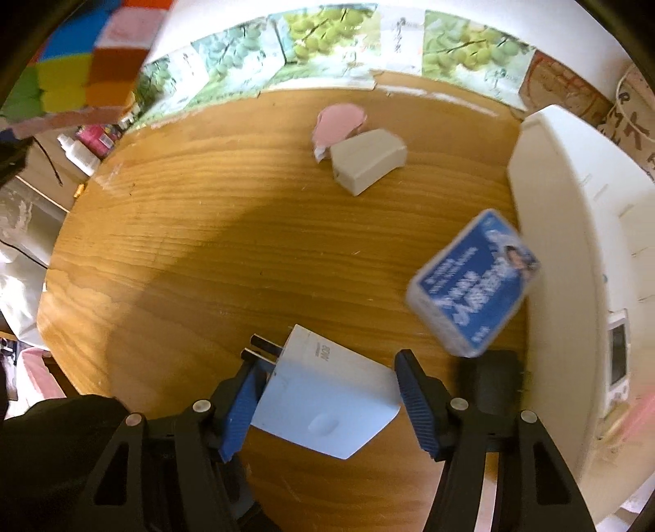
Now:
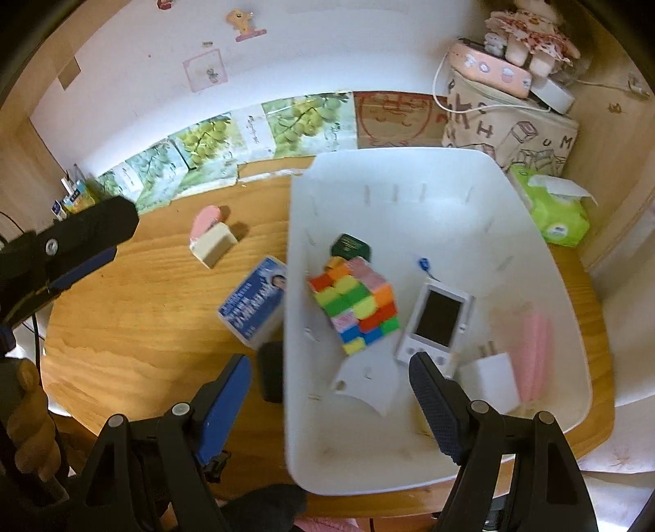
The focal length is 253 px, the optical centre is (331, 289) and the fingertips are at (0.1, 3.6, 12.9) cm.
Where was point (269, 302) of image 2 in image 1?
[506, 288]
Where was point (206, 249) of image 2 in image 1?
[365, 163]
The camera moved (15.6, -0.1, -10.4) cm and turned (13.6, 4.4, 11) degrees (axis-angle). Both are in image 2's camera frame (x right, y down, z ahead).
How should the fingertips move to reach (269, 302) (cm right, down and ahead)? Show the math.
In image 1: (506, 288)
Lens distortion: too large to triangulate
Estimated depth ~ 23.9 cm
Right of the camera ~ -6.0 cm
Down from the camera ~ 1.3 cm
Offset = (right, down, depth) - fingertips = (-6.0, 1.3, 23.9) - (0.1, 3.6, 12.9) = (-6.1, -2.3, 11.0) cm
Is that point where the fingertips would close? no
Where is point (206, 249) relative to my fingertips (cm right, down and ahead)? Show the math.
In image 1: (365, 163)
Lens distortion: too large to triangulate
Estimated depth ~ 29.6 cm
Right of the camera ~ -16.2 cm
Down from the camera ~ -5.2 cm
Offset = (right, down, depth) - fingertips = (-16.2, -5.2, 29.6) - (0.1, 3.6, 12.9) = (-16.3, -8.8, 16.7) cm
Is that point where the fingertips would close? no
